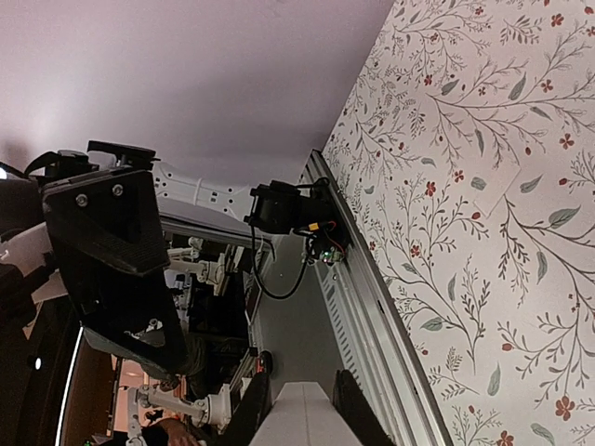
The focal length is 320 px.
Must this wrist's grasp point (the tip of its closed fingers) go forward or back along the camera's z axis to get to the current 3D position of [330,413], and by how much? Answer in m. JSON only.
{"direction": "back", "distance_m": 0.022}

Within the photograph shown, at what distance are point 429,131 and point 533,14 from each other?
20.4cm

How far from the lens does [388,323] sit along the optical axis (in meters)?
0.379

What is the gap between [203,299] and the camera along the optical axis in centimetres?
386.5

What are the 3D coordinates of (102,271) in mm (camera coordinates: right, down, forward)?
(-120, 31, 167)

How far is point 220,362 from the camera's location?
2805 mm

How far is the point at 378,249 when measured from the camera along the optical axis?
1.425ft

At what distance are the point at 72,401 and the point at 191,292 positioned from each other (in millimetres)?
2421

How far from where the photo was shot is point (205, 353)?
2.675m

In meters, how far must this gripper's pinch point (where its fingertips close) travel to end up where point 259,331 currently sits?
0.809

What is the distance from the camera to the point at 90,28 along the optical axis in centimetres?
46.7

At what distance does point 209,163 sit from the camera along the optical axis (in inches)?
28.32

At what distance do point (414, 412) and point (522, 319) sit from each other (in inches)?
6.49

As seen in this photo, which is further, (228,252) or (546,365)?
(228,252)

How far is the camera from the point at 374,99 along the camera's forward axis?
1.722 ft

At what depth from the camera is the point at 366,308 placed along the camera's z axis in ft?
1.403

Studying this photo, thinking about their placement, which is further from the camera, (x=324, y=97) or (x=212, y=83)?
(x=324, y=97)

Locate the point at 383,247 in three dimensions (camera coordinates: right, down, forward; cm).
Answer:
(11.6, 3.6, 42.5)

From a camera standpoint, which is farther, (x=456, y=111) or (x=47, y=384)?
(x=47, y=384)

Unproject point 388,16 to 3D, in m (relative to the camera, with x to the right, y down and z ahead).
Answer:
(0.189, -0.435, 0.559)

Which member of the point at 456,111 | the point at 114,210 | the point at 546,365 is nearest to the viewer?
the point at 114,210

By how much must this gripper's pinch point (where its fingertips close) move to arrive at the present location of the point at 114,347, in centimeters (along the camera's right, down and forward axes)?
(-10.3, 1.7, 5.3)

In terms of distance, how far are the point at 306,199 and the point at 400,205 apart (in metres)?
0.195

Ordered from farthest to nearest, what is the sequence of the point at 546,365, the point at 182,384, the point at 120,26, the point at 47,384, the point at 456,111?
the point at 47,384 > the point at 182,384 > the point at 120,26 > the point at 456,111 > the point at 546,365

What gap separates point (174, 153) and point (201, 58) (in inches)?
9.06

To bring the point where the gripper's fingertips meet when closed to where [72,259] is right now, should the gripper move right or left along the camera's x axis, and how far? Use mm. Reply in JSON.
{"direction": "left", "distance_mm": 129}

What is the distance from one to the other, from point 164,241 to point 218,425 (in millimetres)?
1035
